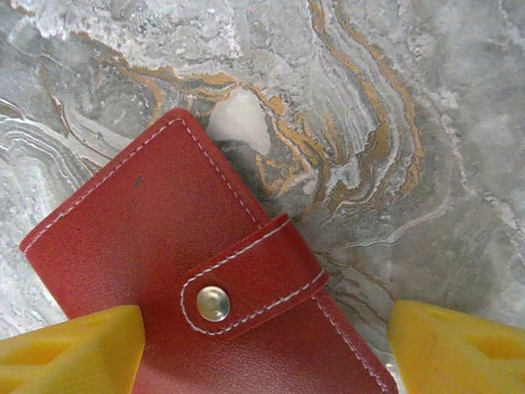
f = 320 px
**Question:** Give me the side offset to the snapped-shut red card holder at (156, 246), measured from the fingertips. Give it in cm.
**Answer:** Left by 3.3 centimetres.

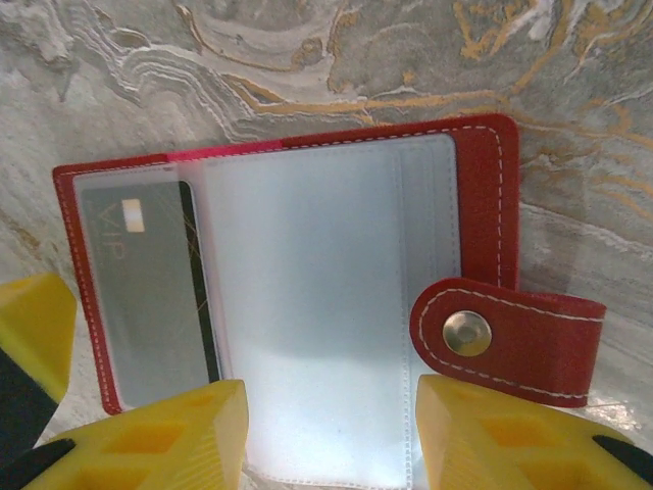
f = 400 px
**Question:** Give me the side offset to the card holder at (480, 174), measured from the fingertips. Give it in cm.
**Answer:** Right by 3.3 centimetres.

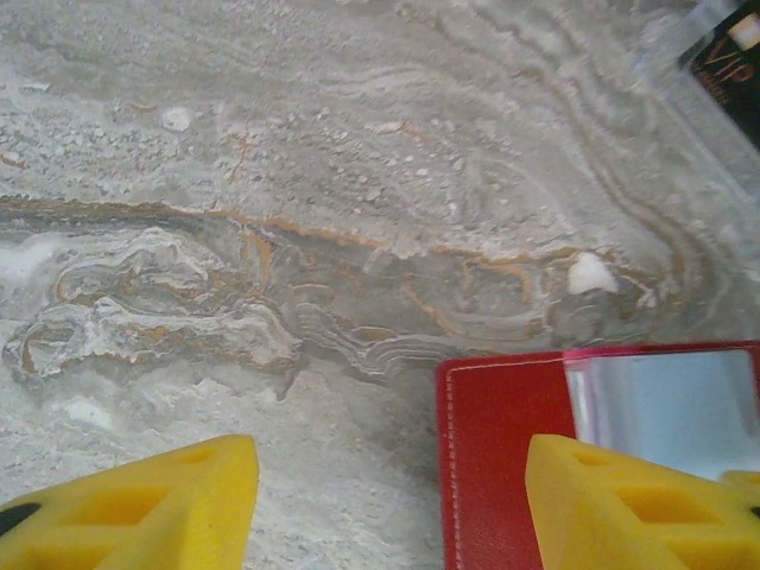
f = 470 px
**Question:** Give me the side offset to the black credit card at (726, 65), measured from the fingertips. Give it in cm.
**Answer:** Right by 14.1 centimetres.

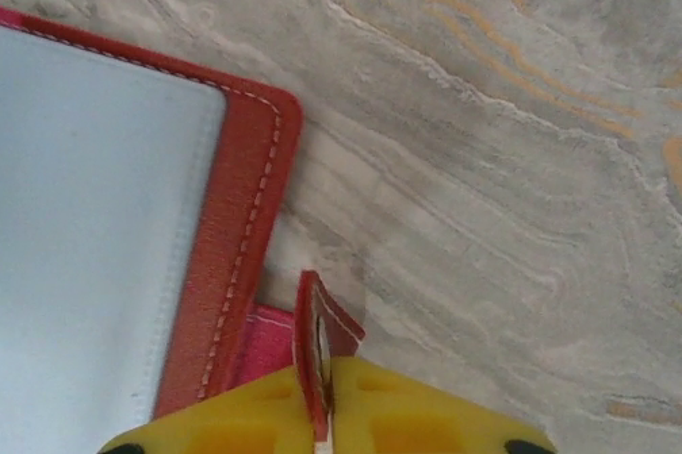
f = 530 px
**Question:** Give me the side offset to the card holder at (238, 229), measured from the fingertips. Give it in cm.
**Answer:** Left by 1.6 centimetres.

